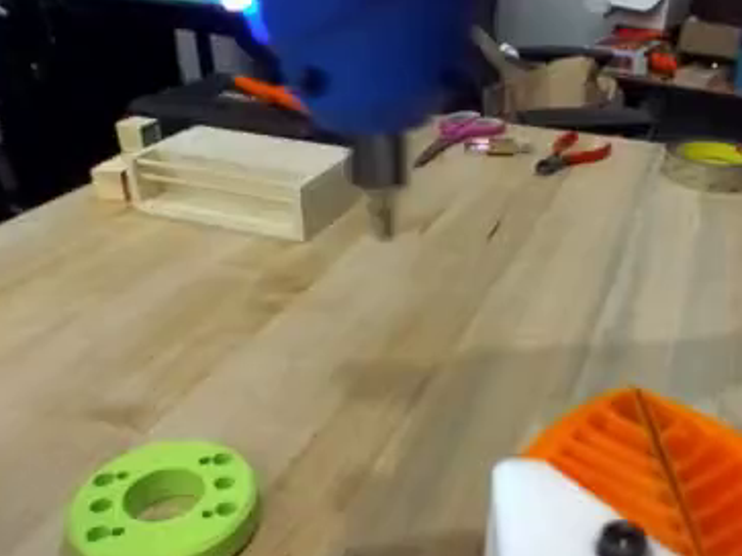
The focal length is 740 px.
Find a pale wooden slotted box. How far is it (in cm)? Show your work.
Position in the image: (234, 180)
Edges: (128, 165), (357, 199)
Size in the image = √((357 - 128)² + (199 - 165)²) = 232 px
Real size ≈ 21.5 cm
Depth = focal length · real size / size in the image = 740 · 21.5 / 232 = 68.6 cm
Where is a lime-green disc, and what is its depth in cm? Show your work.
Position in the image: (144, 552)
Edges: (68, 516), (256, 516)
Size in the image = 256 - 68 = 188 px
Real size ≈ 8.7 cm
Depth = focal length · real size / size in the image = 740 · 8.7 / 188 = 34.2 cm
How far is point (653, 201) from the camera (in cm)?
76.3
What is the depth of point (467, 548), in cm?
36.8
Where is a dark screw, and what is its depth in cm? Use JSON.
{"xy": [620, 544], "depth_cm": 12.2}
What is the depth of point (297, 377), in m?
0.49
